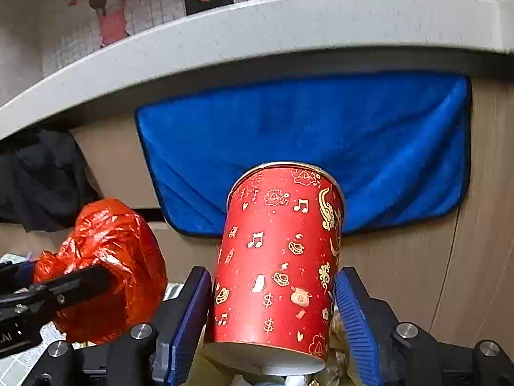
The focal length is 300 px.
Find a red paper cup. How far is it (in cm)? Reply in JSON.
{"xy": [278, 256], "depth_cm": 11.1}
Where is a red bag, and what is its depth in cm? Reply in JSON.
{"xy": [110, 234], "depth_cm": 16.4}
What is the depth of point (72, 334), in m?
0.146
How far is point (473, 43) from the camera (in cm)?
19.7
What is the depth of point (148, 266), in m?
0.170
